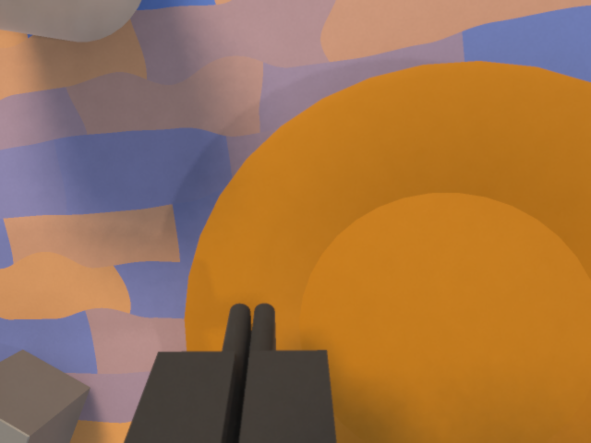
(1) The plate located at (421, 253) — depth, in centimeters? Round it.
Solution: 13 cm
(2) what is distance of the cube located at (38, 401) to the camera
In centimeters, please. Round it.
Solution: 15 cm
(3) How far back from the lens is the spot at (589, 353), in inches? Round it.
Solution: 5 in
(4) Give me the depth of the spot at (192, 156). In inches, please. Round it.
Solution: 6 in
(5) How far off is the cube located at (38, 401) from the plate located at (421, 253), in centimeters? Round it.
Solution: 13 cm
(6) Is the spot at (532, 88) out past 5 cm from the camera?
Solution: Yes
